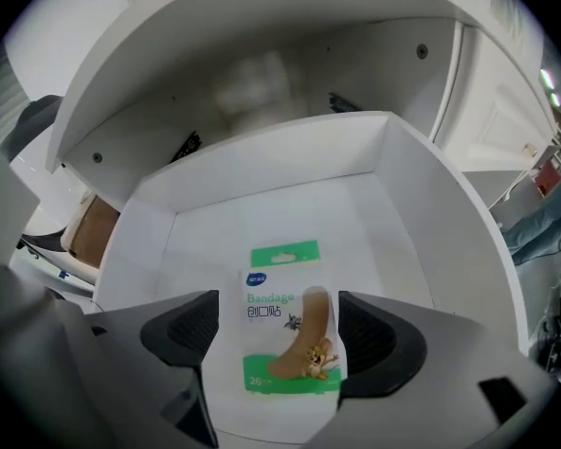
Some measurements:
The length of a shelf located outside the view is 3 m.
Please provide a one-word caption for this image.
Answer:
Bandages
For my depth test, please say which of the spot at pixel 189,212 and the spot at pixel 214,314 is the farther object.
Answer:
The spot at pixel 189,212
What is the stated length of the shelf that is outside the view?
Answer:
3 m
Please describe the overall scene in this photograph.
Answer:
A wide-angle view looks down into an open white drawer, with a pair of gripper fingers with dark tips reaching in from the lower edge. Between the fingers lies a green and white packet decorated with cartoon characters. White cabinetry surrounds the drawer, and part of a room is visible at the edges.
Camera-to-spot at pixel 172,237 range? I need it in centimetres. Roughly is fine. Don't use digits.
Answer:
Nineteen centimetres
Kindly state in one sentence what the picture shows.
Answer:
The picture shows a gripper positioned over a packet of bandages lying in an open white drawer.
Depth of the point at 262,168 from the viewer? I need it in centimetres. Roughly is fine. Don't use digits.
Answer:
Sixteen centimetres
